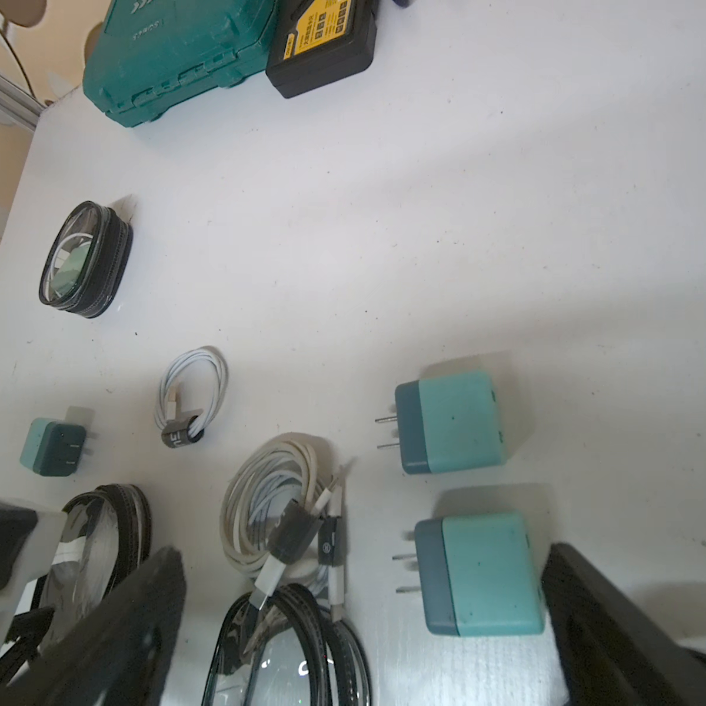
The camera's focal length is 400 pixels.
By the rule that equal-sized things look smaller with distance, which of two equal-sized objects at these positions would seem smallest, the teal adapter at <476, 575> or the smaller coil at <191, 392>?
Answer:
the smaller coil
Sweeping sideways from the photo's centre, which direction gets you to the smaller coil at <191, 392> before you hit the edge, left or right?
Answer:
left
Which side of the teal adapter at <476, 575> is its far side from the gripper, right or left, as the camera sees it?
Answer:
right
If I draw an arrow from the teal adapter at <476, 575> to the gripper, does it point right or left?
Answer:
left
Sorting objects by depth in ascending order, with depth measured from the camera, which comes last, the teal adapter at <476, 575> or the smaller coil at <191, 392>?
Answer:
the smaller coil
